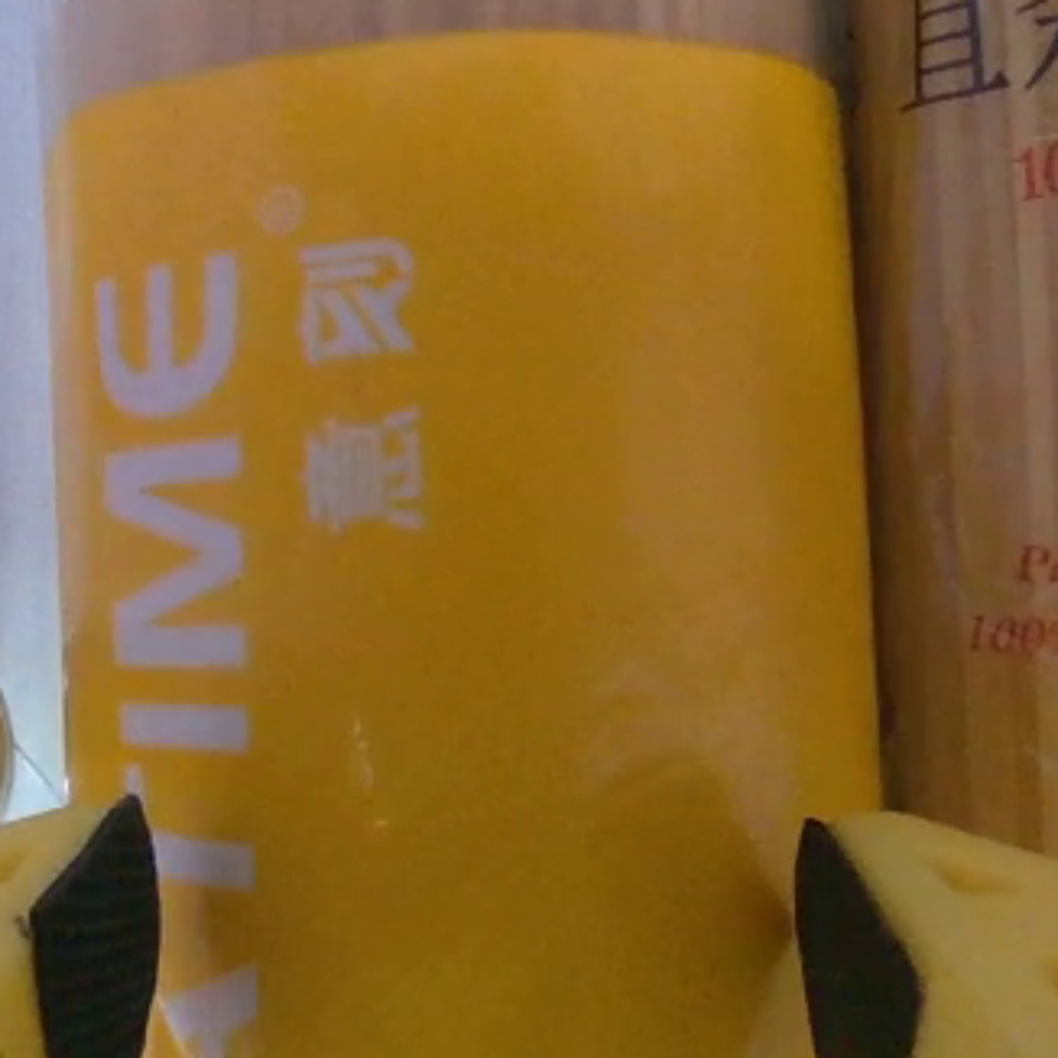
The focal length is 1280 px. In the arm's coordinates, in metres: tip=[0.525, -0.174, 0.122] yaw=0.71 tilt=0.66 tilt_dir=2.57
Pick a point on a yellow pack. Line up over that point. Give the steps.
Yellow pack: pixel (465, 524)
Where the gripper would land: (478, 790)
Error right in the image ≈ 0.000 m
Error up in the image ≈ 0.020 m
Image right, in the arm's axes = (cos(yaw), sin(yaw)) = (cos(0.71), sin(0.71)) = (0.758, 0.652)
Image up, in the arm's axes = (-sin(yaw), cos(yaw)) = (-0.652, 0.758)
Move = error right * image right + error up * image up = 0.000 * (0.758, 0.652) + 0.020 * (-0.652, 0.758) = (-0.013, 0.015) m
Target = tip + move = (0.525, -0.174) + (-0.013, 0.015) = (0.512, -0.159) m
Distance to move = sqrt((-0.013)^2 + 0.015^2) = 0.01985 m
Lined up before the move (within 0.02 m)? 0.01985 < 0.02, so yes
